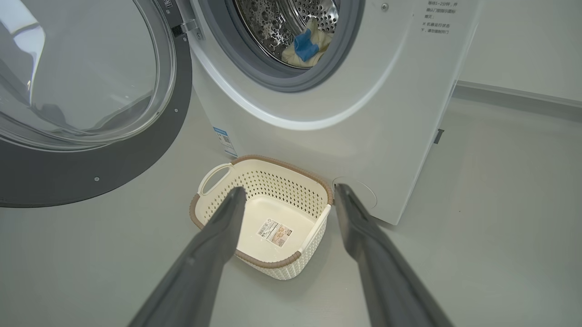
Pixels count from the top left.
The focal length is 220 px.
Prompt: I need to know: is the basket at pixel [273, 182] nearer the camera than the dark skirting at pixel [523, 95] is?
Response: Yes

Prompt: How far off is point [49, 239] from the basket at pixel [273, 182]?
Response: I'd say 74.9 cm.

Prompt: What's the extra depth of point [49, 239] beyond point [464, 307]?
Response: Point [49, 239] is farther by 27.8 cm.

Prompt: Nearer to camera: point [467, 164], or point [313, 138]?
Response: Point [313, 138] is closer to the camera.

